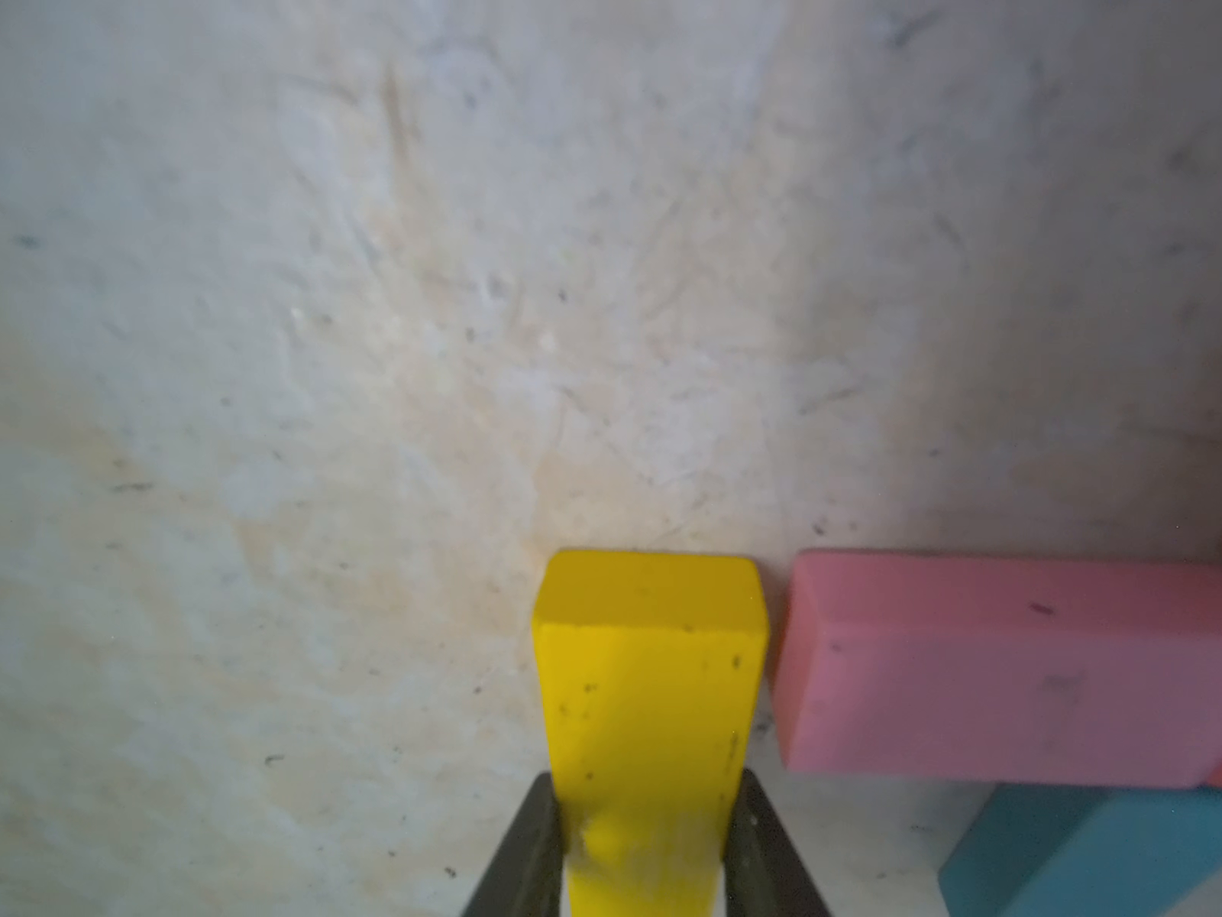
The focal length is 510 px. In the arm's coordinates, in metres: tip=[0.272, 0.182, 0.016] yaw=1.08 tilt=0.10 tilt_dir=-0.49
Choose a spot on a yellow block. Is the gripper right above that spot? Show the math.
Yellow block: at (651, 675)
Going straight down, the gripper lands at: (652, 773)
Error right in the image ≈ -0.001 m
Error up in the image ≈ 0.039 m
Image right, in the arm's axes = (cos(yaw), sin(yaw)) = (cos(1.08), sin(1.08)) = (0.471, 0.882)
Image up, in the arm's axes = (-sin(yaw), cos(yaw)) = (-0.882, 0.471)
Move = error right · image right + error up · image up = -0.001 · (0.471, 0.882) + 0.039 · (-0.882, 0.471) = (-0.035, 0.017) m
Target = tip + move = (0.272, 0.182) + (-0.035, 0.017) = (0.237, 0.199) m
Length of the move = √((-0.035)² + 0.017²) = 0.039 m
Lined up (within 0.02 m)? 0.039 ≥ 0.02, so no
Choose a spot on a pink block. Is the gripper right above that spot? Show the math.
Pink block: at (1019, 667)
Going straight down, the gripper lands at: (652, 773)
Error right in the image ≈ 0.044 m
Error up in the image ≈ 0.042 m
Image right, in the arm's axes = (cos(yaw), sin(yaw)) = (cos(1.08), sin(1.08)) = (0.471, 0.882)
Image up, in the arm's axes = (-sin(yaw), cos(yaw)) = (-0.882, 0.471)
Move = error right · image right + error up · image up = 0.044 · (0.471, 0.882) + 0.042 · (-0.882, 0.471) = (-0.016, 0.059) m
Target = tip + move = (0.272, 0.182) + (-0.016, 0.059) = (0.256, 0.241) m
Length of the move = √((-0.016)² + 0.059²) = 0.061 m
Lined up (within 0.02 m)? 0.061 ≥ 0.02, so no
